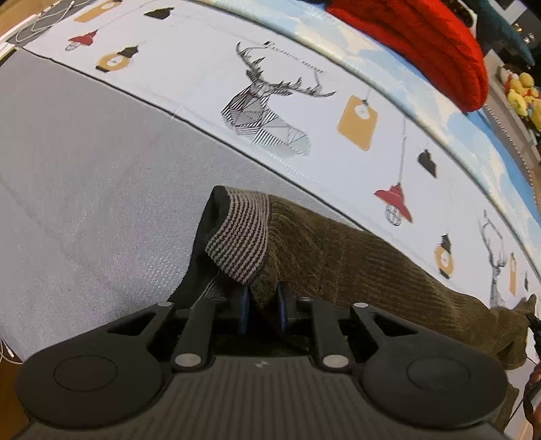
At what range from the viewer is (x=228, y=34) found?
0.363 metres

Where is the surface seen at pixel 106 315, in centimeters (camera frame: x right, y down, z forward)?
(-14.6, 8.4, 19.0)

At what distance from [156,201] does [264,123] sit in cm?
17.1

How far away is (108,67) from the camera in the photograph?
273mm

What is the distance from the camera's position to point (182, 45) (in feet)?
1.066

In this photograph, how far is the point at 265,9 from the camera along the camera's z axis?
0.426 meters

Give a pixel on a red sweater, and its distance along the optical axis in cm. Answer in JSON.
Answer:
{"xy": [422, 44], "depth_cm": 46.7}

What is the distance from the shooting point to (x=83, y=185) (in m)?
0.219

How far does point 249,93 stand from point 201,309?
0.318 metres

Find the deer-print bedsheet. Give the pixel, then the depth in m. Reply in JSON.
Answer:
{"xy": [203, 78], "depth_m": 0.310}

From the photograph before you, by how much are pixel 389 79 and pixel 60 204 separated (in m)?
0.656

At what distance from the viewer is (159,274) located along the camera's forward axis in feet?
0.718

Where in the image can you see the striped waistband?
(242,237)

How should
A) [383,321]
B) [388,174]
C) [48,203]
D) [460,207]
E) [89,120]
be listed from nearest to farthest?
[383,321]
[48,203]
[89,120]
[388,174]
[460,207]

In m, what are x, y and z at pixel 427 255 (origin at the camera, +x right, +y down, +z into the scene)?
(0.252, 0.046, 0.327)

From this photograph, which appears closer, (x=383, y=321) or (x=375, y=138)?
(x=383, y=321)

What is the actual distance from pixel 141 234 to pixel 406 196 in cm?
37.3

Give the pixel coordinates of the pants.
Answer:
[354, 257]

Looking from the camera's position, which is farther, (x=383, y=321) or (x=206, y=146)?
(x=206, y=146)

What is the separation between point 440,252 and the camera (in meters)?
0.339

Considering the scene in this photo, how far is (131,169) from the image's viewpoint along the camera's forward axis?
0.793 ft
